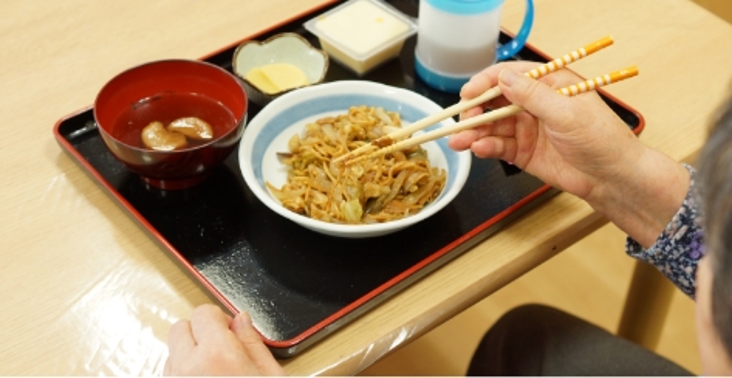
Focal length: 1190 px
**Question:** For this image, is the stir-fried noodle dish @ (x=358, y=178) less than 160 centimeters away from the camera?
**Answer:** Yes.

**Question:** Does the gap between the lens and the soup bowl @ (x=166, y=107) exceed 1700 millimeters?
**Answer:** No.

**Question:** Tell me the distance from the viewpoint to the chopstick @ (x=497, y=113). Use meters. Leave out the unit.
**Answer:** 0.850

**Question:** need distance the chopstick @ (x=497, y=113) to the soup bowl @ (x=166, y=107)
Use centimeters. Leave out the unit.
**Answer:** 25.3

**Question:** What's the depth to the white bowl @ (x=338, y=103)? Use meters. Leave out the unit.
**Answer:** 0.935

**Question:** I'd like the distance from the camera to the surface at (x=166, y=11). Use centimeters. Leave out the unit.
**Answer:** 106.4

